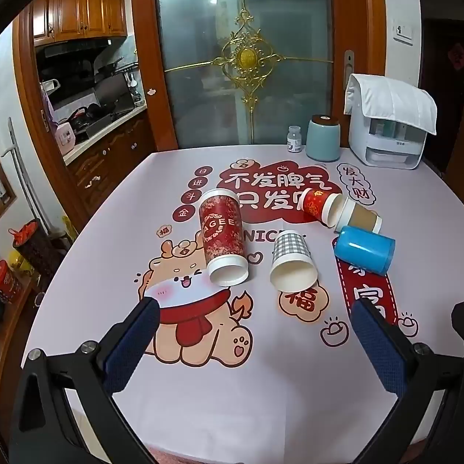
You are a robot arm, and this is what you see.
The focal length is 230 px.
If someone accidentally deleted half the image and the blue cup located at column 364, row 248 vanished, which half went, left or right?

right

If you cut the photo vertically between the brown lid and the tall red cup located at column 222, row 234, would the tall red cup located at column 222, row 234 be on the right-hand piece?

no

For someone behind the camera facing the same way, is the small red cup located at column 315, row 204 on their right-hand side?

yes

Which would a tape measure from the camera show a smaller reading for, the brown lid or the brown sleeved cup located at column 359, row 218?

the brown sleeved cup

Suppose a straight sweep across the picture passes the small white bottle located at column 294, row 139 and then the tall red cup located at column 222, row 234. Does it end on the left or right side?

left

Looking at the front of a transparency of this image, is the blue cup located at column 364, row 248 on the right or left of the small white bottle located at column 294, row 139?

right

